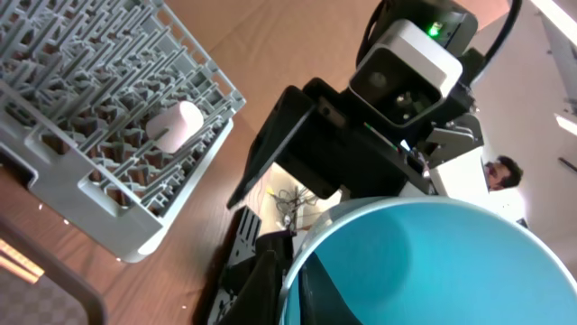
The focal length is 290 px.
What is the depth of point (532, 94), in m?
3.306
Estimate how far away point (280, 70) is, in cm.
88.9
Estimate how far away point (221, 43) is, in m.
0.866
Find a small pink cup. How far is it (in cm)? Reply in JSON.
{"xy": [176, 126], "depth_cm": 52.3}
